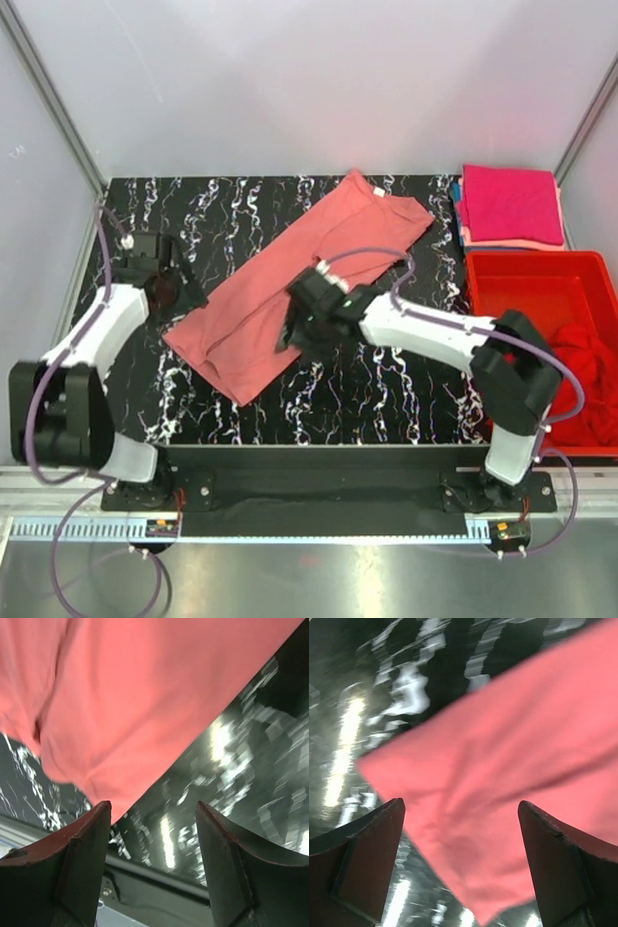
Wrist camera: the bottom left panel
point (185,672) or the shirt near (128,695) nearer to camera point (185,672)
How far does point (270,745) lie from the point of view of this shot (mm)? approximately 183 mm
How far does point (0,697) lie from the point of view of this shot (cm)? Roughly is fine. approximately 30 cm
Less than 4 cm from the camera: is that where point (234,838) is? no
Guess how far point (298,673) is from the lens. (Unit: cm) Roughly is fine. approximately 15 cm
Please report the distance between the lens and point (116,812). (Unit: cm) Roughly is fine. approximately 30 cm
